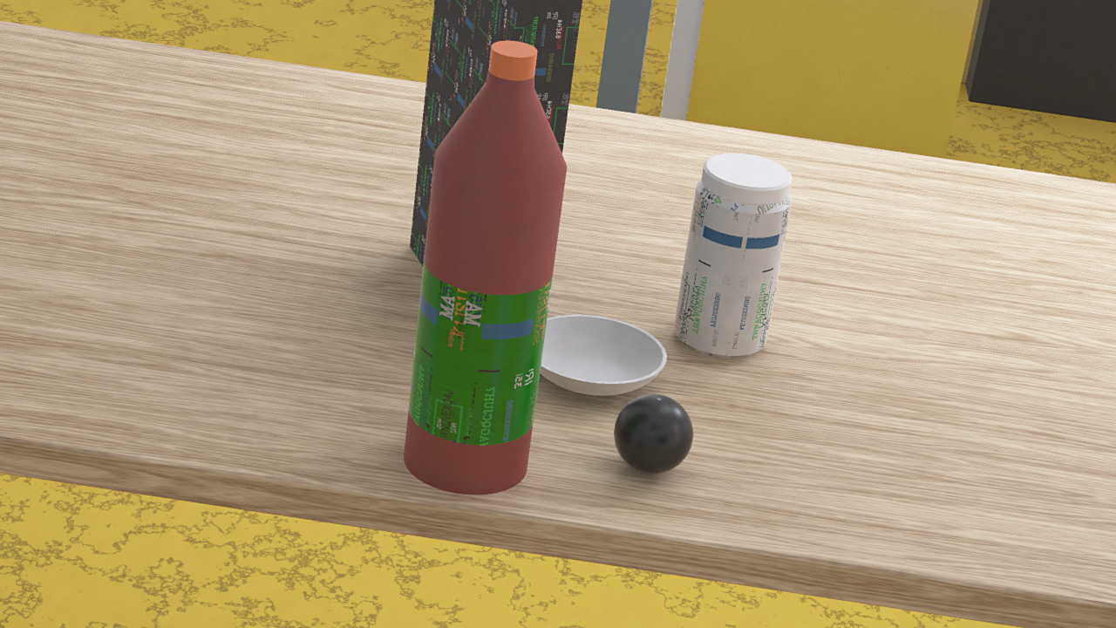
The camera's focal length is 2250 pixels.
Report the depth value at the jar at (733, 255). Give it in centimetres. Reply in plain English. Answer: 174 centimetres or so.
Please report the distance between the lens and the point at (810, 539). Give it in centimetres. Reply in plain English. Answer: Around 156 centimetres.
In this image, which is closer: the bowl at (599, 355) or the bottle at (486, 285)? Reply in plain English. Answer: That would be the bottle.
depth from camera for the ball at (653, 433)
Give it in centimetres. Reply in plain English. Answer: 158 centimetres or so.
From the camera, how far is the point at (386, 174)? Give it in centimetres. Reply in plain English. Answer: 203 centimetres.
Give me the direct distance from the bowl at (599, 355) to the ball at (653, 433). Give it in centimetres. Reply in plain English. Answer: About 19 centimetres apart.
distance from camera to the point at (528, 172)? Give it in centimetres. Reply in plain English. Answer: It's about 146 centimetres away.
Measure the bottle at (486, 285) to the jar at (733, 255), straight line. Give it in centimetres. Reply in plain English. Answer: About 32 centimetres apart.
